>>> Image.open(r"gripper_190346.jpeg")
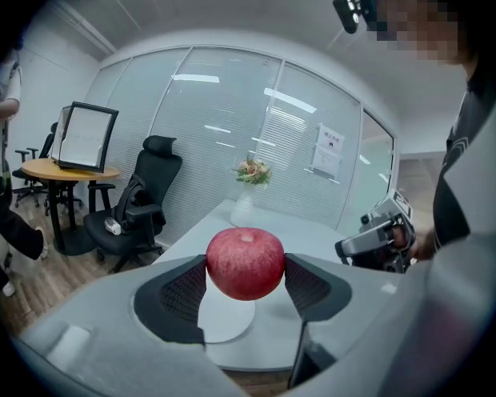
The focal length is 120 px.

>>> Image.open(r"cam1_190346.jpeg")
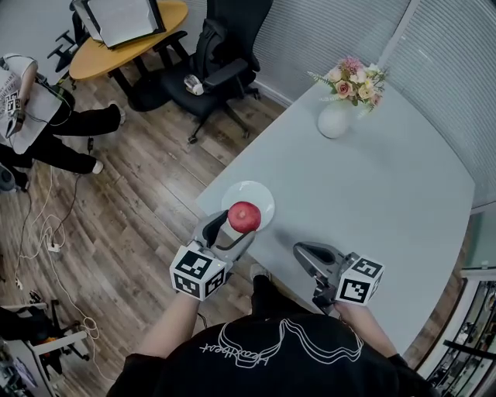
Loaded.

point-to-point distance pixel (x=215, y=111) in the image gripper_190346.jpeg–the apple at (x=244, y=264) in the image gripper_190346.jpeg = 1.28 m
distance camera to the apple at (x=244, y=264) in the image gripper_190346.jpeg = 0.08 m
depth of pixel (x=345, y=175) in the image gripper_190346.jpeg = 1.10 m
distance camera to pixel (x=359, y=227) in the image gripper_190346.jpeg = 1.21 m
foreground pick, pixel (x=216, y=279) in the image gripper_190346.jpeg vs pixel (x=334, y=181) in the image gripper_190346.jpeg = pixel (x=216, y=279) in the image gripper_190346.jpeg
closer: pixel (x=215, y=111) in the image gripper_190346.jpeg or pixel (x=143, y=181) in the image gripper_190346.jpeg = pixel (x=143, y=181) in the image gripper_190346.jpeg
